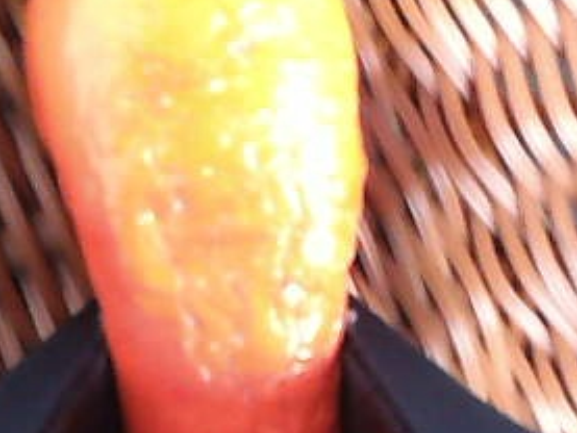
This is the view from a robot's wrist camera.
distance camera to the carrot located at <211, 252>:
9.6 cm
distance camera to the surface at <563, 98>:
12.6 cm
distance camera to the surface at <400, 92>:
13.3 cm
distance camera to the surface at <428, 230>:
13.8 cm
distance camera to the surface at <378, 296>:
14.2 cm
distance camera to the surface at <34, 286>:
13.2 cm
